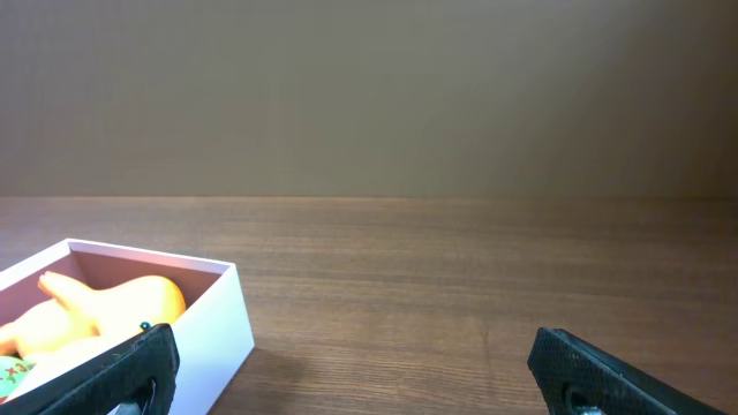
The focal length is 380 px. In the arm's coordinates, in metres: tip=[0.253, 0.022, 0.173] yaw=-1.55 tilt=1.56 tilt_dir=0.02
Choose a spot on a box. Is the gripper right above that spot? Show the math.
Box: at (213, 336)
Going straight down, the gripper lands: below the image
Offset right in the image ≈ -0.120 m
Offset up in the image ≈ 0.141 m
Image right, in the arm's axes = (cos(yaw), sin(yaw)) = (cos(-1.55), sin(-1.55)) = (0.021, -1.000)
Image up, in the arm's axes = (-sin(yaw), cos(yaw)) = (1.000, 0.021)
Move = offset right × image right + offset up × image up = -0.120 × (0.021, -1.000) + 0.141 × (1.000, 0.021) = (0.138, 0.123) m
Target = tip + move = (0.253, 0.022) + (0.138, 0.123) = (0.391, 0.145) m
Distance to move = √(0.138² + 0.123²) = 0.185 m
Lined up (within 0.02 m)? 0.185 ≥ 0.02, so no
